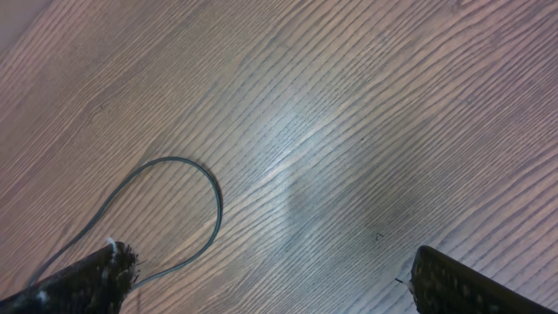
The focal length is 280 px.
(1) How far off is the spot at pixel (x=300, y=164) from whoever took this picture? Report lengths in cm. Just the number.
Solution: 31.2
(2) camera to the spot at pixel (x=534, y=261) distance pls
Report lengths in cm. Just the number.
Solution: 26.8
(3) Which of the spot at pixel (x=106, y=273) and the spot at pixel (x=104, y=208) is at the greater distance from the camera?
Solution: spot at pixel (x=104, y=208)
(4) Give me the depth of the spot at pixel (x=104, y=52). Report lengths in cm. Just the number.
Solution: 36.5
(5) Quick one: depth of the spot at pixel (x=512, y=72)? Report lengths in cm. Just the number.
Solution: 27.8
